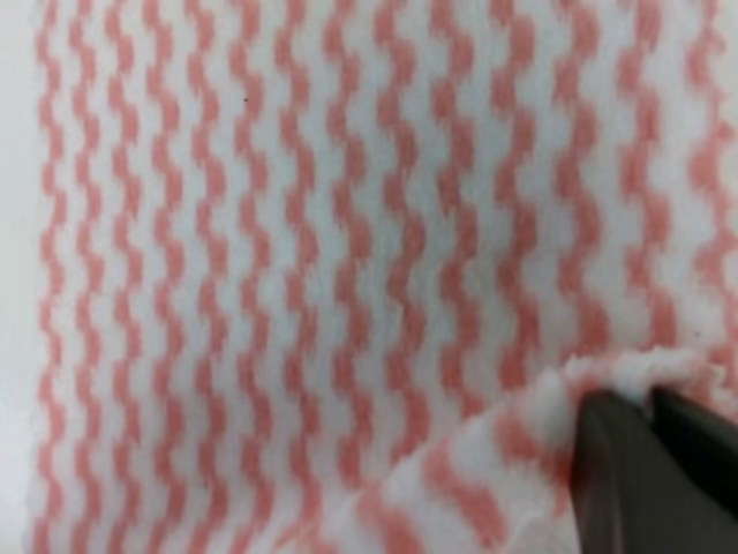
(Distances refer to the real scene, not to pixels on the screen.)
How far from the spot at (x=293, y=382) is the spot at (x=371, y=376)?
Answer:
~1.8 cm
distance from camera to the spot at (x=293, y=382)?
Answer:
~15.7 cm
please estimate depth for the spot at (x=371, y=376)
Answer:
~15.2 cm
